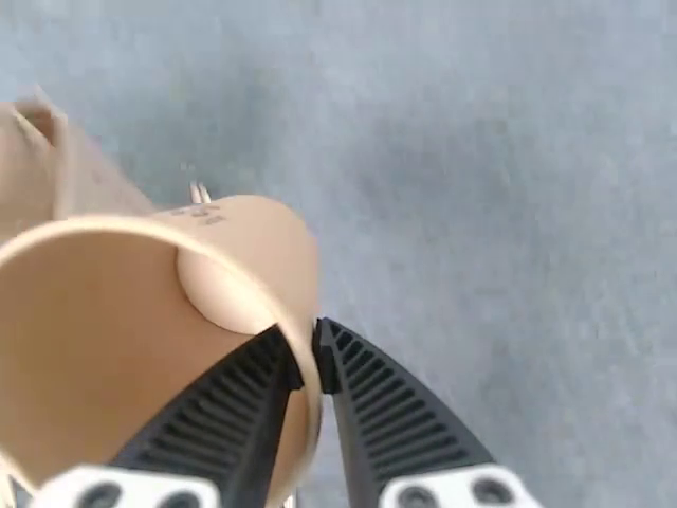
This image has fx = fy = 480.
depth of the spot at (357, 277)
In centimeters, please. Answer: 32.7 centimeters
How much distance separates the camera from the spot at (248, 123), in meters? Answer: 0.349 meters
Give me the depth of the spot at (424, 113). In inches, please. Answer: 13.7 inches
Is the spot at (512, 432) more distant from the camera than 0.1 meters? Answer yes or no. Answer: yes
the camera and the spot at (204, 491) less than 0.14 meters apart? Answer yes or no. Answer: yes
